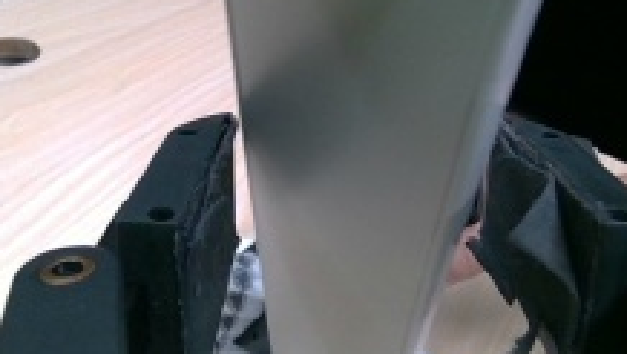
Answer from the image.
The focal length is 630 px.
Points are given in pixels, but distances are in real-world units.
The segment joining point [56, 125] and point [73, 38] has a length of 13.7 centimetres.
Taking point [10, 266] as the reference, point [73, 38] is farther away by 20.6 centimetres.
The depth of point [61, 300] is 6.5 centimetres.
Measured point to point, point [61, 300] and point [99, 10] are 60.1 centimetres apart.
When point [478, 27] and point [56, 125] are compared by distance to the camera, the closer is point [478, 27].
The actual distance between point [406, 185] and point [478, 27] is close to 2.9 centimetres.
